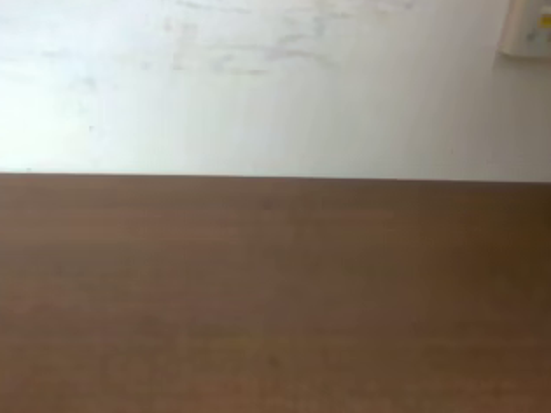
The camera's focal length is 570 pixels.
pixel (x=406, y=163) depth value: 65.2 centimetres
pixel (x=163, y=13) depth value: 54.6 centimetres
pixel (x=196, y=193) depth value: 57.7 centimetres
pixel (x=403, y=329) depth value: 40.2 centimetres
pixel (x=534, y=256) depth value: 51.5 centimetres
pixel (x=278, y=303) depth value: 41.6 centimetres
